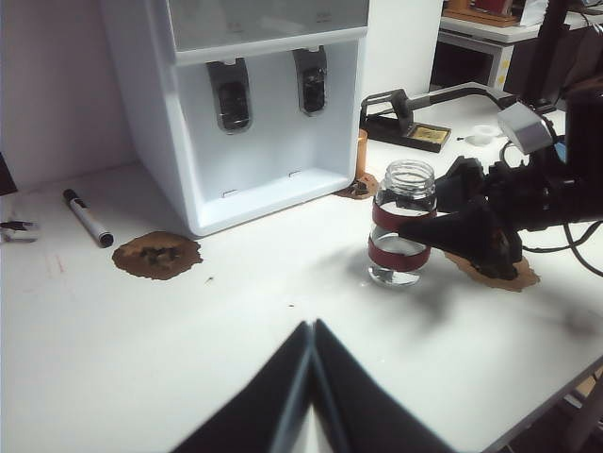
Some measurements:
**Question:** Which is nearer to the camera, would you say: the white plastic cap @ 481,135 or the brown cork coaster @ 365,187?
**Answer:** The brown cork coaster.

